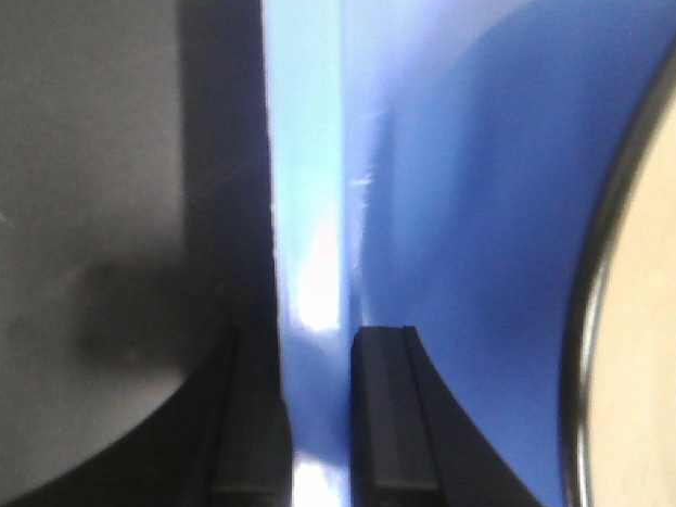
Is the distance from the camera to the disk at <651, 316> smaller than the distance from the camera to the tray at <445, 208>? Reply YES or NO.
YES.

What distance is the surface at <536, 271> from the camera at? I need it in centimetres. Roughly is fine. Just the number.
15

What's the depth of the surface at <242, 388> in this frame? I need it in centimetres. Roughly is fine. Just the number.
9

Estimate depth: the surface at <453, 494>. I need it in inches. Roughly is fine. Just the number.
3

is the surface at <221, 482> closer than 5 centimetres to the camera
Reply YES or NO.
NO.

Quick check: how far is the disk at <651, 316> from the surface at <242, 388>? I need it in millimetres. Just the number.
84

